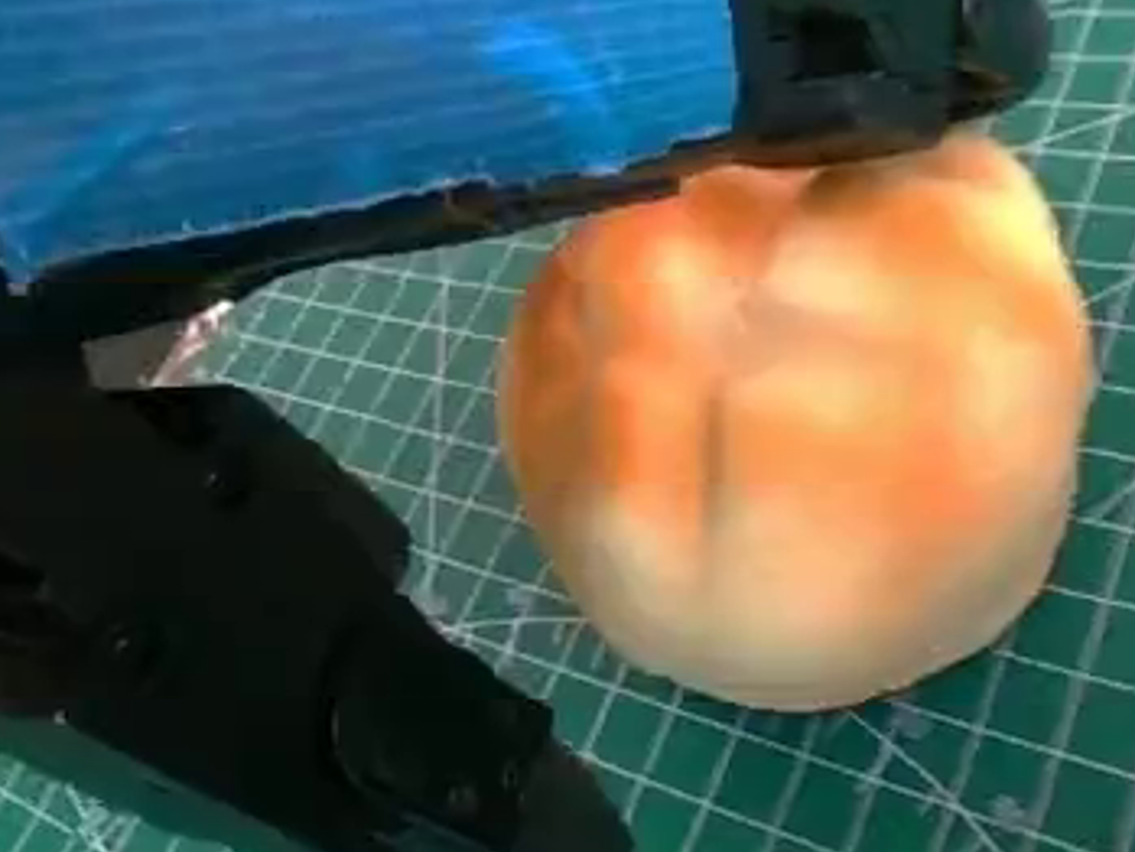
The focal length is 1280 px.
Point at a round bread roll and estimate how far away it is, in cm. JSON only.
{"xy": [798, 424], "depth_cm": 12.7}
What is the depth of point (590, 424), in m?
0.138
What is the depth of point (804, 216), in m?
0.134
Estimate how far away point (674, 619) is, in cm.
13.7
